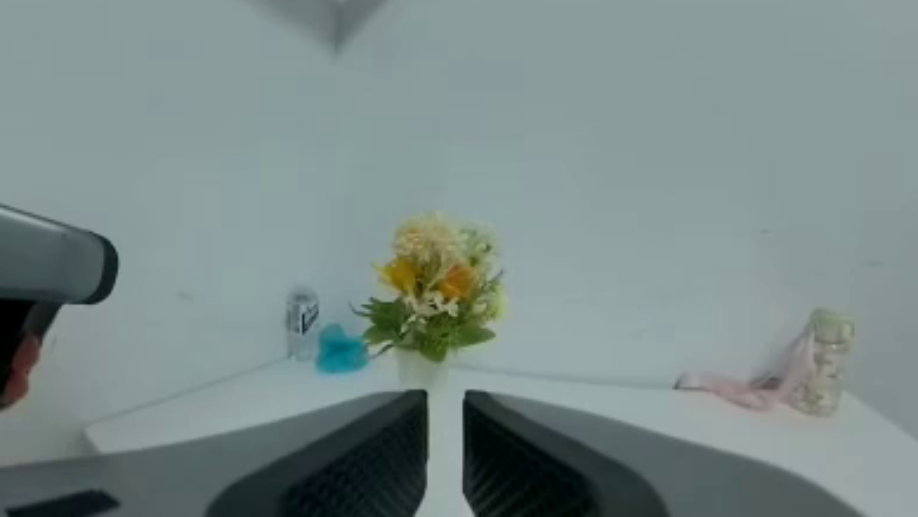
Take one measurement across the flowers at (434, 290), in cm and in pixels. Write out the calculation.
Physical span: about 11.4 cm
Endpoints: (425, 357), (445, 221)
Apparent span = sqrt((445 - 425)^2 + (357 - 221)^2) = 137 px
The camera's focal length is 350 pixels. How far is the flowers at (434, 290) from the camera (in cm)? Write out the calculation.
Depth = focal length * physical span / apparent span = 350 * 11.4 / 137 = 29.1 cm
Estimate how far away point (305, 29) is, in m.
0.825
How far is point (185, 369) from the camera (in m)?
0.538
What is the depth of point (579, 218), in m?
0.693
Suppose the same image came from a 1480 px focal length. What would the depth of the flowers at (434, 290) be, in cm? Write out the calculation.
Depth = focal length * physical span / apparent span = 1480 * 11.4 / 137 = 123.2 cm
